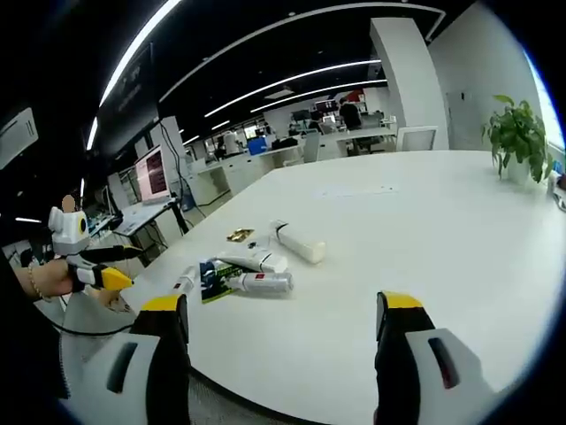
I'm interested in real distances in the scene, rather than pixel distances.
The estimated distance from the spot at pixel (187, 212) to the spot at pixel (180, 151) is 73.8 inches.
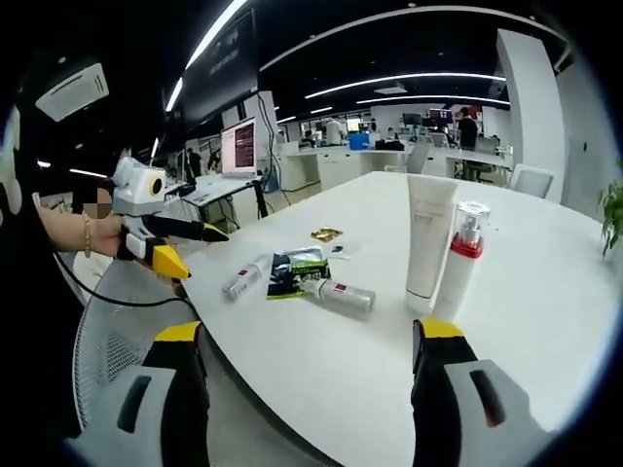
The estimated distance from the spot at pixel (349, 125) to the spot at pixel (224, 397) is 253.8 inches.
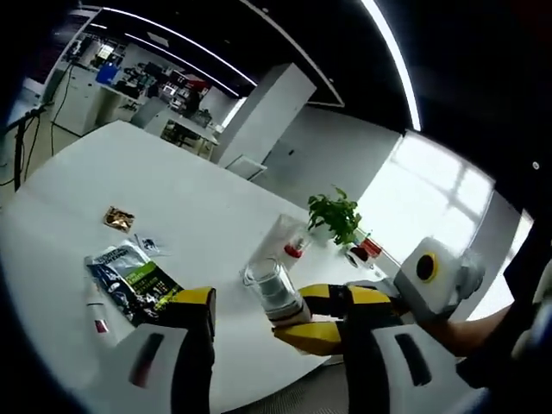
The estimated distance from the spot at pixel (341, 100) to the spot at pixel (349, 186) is 68.9 inches.
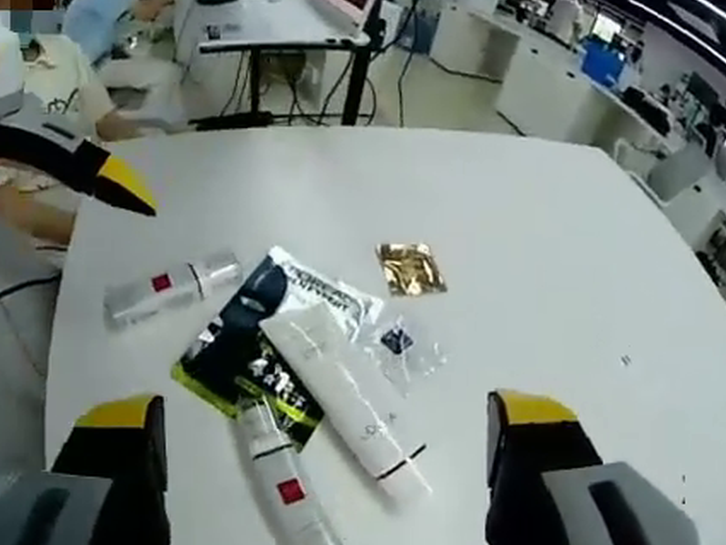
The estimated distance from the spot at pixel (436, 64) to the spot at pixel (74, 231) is 149.5 inches.
